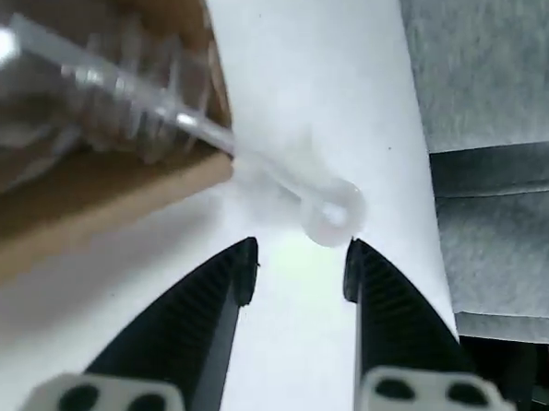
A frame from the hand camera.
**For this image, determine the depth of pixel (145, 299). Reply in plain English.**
Measured from the camera, pixel (145, 299) is 14.6 cm away.

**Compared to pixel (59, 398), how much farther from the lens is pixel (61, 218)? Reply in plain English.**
Compared with pixel (59, 398), pixel (61, 218) is farther from the lens by 2.4 cm.

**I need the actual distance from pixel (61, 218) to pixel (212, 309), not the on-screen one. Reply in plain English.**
A string stretched from pixel (61, 218) to pixel (212, 309) would measure 4.1 cm.

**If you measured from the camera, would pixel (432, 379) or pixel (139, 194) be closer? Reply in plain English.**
The nearer to the camera, of pixel (432, 379) and pixel (139, 194), is pixel (432, 379).

